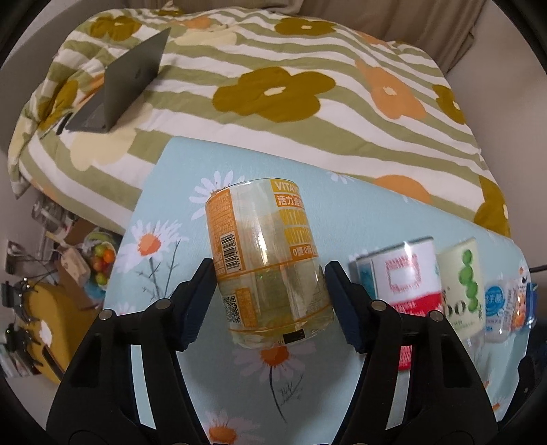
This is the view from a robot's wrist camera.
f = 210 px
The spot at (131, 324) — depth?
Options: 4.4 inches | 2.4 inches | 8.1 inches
2.4 inches
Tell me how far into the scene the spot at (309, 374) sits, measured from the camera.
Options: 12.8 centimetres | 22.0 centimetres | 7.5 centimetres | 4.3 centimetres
12.8 centimetres
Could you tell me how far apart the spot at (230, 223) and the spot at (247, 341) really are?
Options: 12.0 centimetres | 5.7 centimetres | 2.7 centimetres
5.7 centimetres
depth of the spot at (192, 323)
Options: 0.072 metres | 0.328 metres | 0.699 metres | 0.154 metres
0.072 metres
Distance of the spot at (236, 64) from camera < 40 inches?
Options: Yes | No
Yes
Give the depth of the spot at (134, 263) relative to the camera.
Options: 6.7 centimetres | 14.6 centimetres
14.6 centimetres
